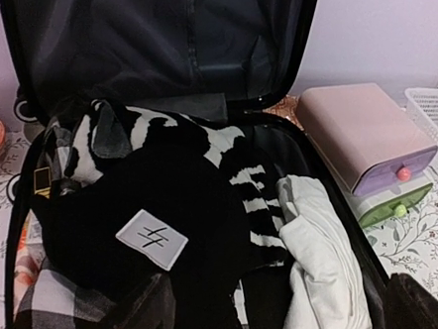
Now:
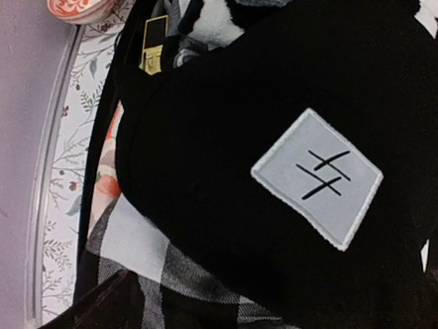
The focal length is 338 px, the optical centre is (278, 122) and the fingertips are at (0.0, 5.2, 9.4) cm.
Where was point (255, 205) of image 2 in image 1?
[119, 251]
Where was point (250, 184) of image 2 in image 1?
[115, 242]
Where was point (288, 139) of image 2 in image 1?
[132, 222]
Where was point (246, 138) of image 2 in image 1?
[111, 223]
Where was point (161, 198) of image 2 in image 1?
[72, 255]
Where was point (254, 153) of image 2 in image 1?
[115, 229]
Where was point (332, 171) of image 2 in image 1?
[157, 236]
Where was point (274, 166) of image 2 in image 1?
[127, 234]
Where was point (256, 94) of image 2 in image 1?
[113, 204]
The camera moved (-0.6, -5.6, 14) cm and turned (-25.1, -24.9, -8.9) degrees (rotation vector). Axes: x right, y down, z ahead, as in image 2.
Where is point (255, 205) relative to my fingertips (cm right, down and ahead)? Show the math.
In image 1: (119, 251)
Lens distortion: too large to triangulate
Depth ≈ 12.4 cm
Right of the camera = (x - centre x) · depth / focal length = (255 - 278) · 12.4 / 338 = -0.8 cm
Down from the camera = (y - centre y) · depth / focal length = (205 - 122) · 12.4 / 338 = 3.0 cm
Offset = (right, down, depth) - fingertips = (-0.8, 3.0, 12.4) - (0.0, 5.2, 9.4) = (-0.8, -2.2, 3.0) cm
Between the fingers? no
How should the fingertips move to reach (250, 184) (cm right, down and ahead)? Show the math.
In image 1: (115, 242)
Lens distortion: too large to triangulate
Depth ≈ 12.7 cm
Right of the camera = (x - centre x) · depth / focal length = (250 - 278) · 12.7 / 338 = -1.1 cm
Down from the camera = (y - centre y) · depth / focal length = (184 - 122) · 12.7 / 338 = 2.3 cm
Offset = (right, down, depth) - fingertips = (-1.1, 2.3, 12.7) - (0.0, 5.2, 9.4) = (-1.1, -2.9, 3.3) cm
Between the fingers? no
